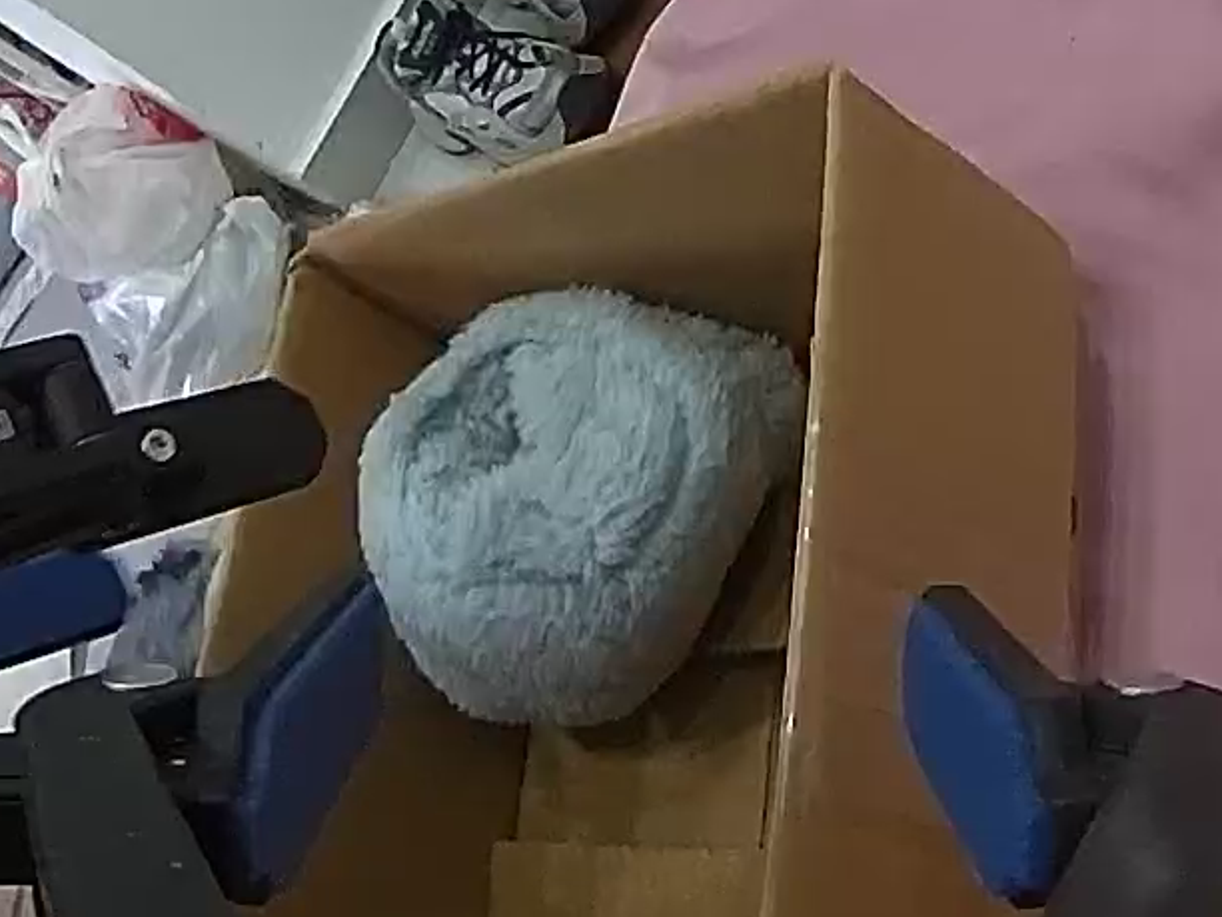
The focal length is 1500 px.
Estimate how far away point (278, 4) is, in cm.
134.3
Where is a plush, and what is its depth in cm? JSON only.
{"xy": [570, 482], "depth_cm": 28.2}
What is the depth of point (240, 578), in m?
0.306
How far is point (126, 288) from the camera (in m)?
1.345
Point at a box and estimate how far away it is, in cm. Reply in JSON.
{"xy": [813, 870], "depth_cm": 18.9}
